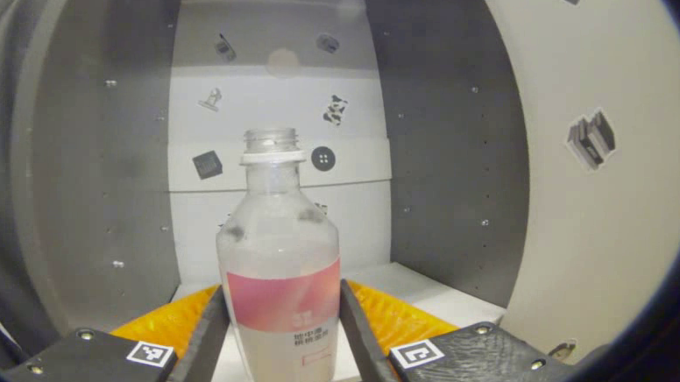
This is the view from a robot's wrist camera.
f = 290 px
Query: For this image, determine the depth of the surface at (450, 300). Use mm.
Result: about 321 mm
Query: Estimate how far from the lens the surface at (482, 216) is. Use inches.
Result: about 11.6 in
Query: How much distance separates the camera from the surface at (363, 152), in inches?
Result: about 18.4 in
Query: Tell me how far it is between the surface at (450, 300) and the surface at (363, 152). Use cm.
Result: about 29.9 cm
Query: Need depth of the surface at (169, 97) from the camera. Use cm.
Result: about 35.3 cm
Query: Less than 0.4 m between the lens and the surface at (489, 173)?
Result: yep
